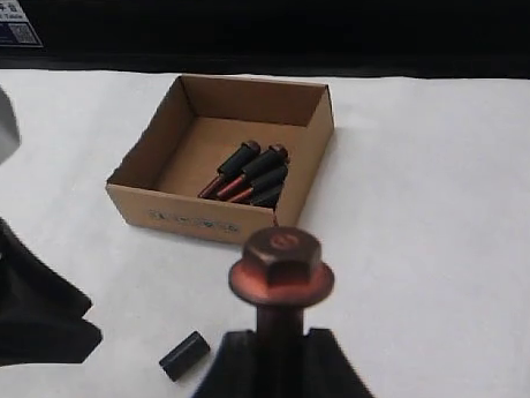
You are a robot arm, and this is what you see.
- closer: the cardboard box or the bolt seen at (281, 276): the bolt
- distance camera to the white cloth: 44.7 cm
- the cardboard box span across: 16.3 cm
- the white cloth seen at (472, 204) to the bolt seen at (281, 276) dist: 38.2 cm
